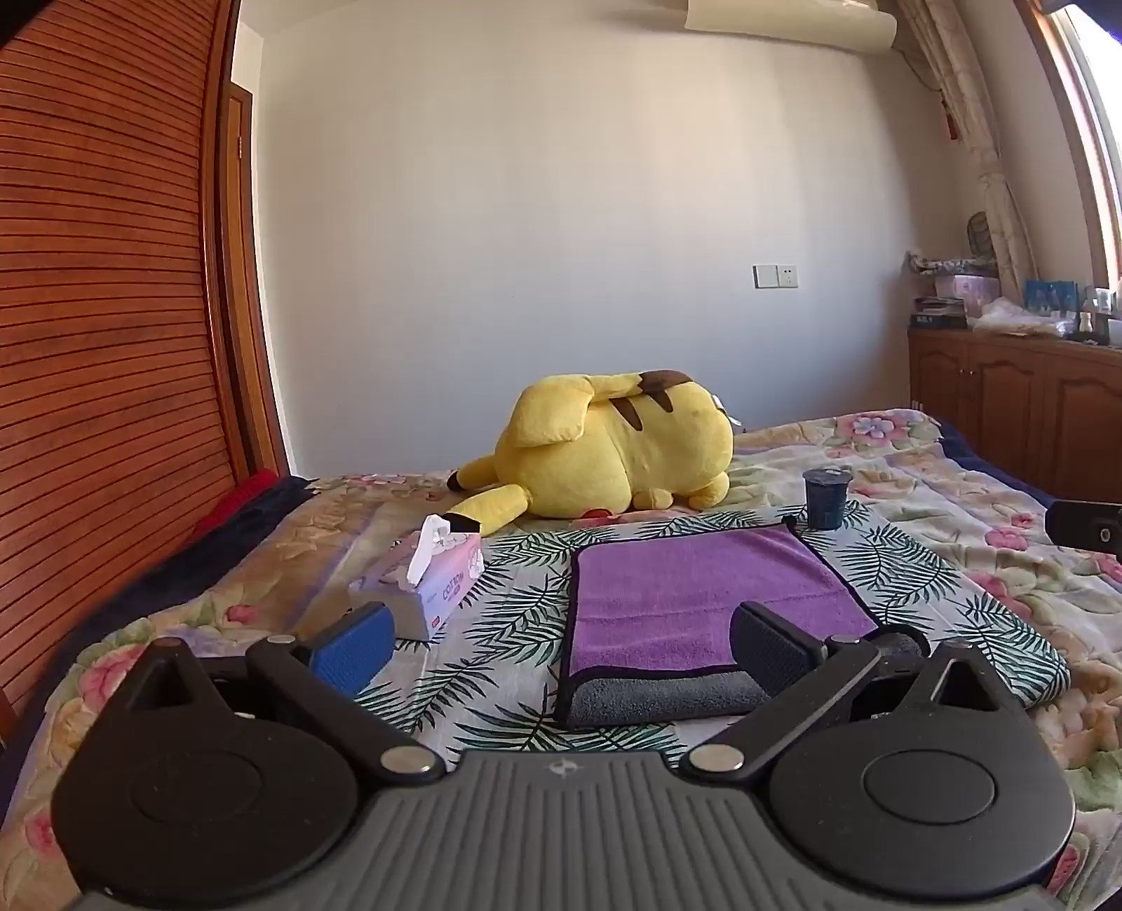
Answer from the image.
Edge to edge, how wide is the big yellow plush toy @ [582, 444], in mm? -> 210
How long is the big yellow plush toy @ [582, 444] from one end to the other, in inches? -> 17.6
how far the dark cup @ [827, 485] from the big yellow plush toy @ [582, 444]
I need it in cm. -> 35.4
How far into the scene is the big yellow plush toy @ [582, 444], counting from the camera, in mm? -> 768
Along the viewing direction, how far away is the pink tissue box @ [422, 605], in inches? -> 17.9
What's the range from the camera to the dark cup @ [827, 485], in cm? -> 58.4
